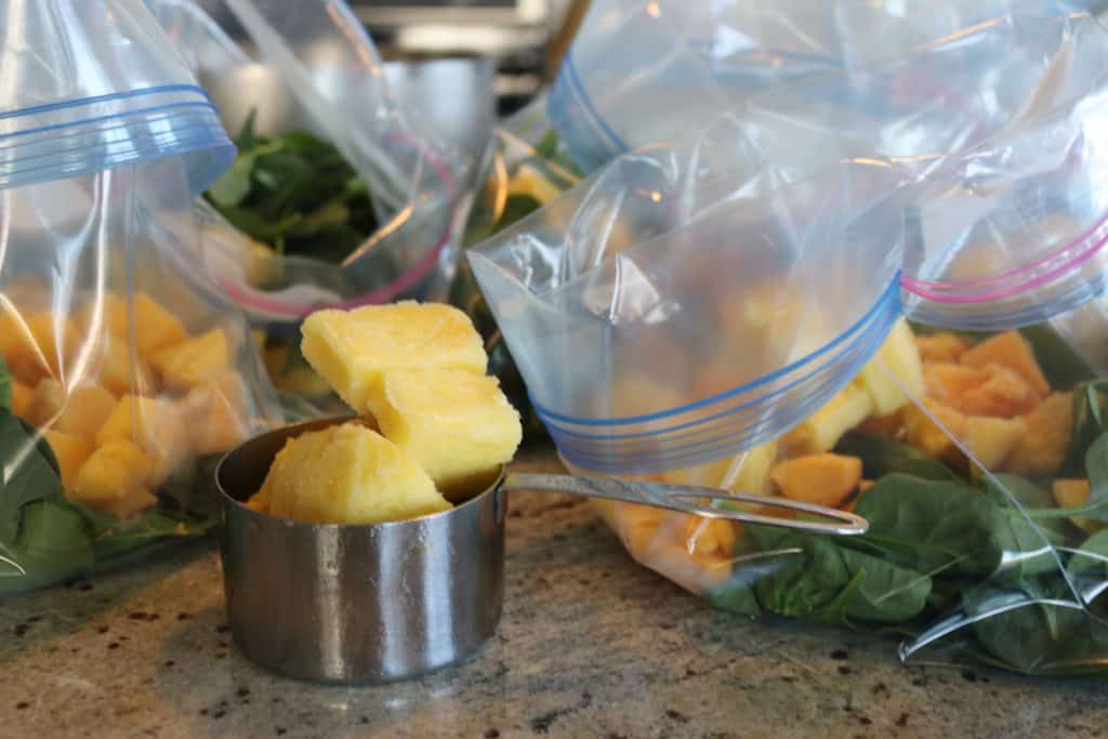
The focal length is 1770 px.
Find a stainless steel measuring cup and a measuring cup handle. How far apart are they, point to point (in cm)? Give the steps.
Stainless steel measuring cup: at (403, 568), depth ≈ 45.7 cm
Measuring cup handle: at (691, 500), depth ≈ 50.0 cm
Difference across the image ≈ 8.0 cm
Depth difference = 50.0 − 45.7 = 4.3 cm
Straight-line distance = √(difference across the image² + depth difference²) = √(8.0² + 4.3²) = 9.1 cm
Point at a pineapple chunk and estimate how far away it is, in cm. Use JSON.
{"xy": [348, 479], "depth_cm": 45.2}
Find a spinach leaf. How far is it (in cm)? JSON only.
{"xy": [841, 585], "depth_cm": 49.3}
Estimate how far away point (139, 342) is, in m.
0.53
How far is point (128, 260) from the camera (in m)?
0.53
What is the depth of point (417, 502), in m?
0.46
